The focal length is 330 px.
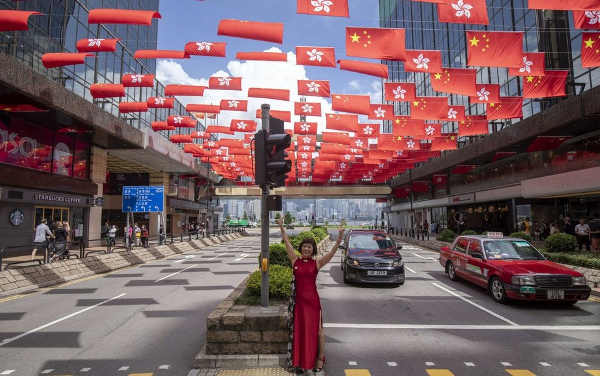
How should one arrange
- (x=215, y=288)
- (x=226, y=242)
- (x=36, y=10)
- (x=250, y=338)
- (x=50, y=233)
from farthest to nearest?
1. (x=226, y=242)
2. (x=36, y=10)
3. (x=50, y=233)
4. (x=215, y=288)
5. (x=250, y=338)

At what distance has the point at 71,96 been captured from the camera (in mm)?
15344

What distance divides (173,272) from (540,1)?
15000 millimetres

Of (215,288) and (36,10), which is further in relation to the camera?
(36,10)

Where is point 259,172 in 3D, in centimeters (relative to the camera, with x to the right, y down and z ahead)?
(-65, -25, 524)

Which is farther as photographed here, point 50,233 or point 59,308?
point 50,233

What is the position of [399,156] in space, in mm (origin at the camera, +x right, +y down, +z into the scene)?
(7899, -2457, 26000)

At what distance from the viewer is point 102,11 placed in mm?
8625

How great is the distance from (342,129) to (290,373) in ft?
42.4

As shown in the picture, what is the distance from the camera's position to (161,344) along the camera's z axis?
563 centimetres

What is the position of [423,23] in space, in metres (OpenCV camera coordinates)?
(15.19, -20.12, 40.28)

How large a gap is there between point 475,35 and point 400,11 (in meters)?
42.9

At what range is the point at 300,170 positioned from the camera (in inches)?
1315

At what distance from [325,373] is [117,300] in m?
7.01

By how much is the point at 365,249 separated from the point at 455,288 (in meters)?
2.94

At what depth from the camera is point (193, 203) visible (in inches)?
1738

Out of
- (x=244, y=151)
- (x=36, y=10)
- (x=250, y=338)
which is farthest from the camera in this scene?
(x=244, y=151)

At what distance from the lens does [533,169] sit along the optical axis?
21.9 metres

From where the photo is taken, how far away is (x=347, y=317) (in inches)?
283

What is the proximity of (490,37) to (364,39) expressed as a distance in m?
3.84

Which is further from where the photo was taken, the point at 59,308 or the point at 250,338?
the point at 59,308

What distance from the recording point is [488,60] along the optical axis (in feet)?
30.8

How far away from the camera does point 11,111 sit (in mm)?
15203
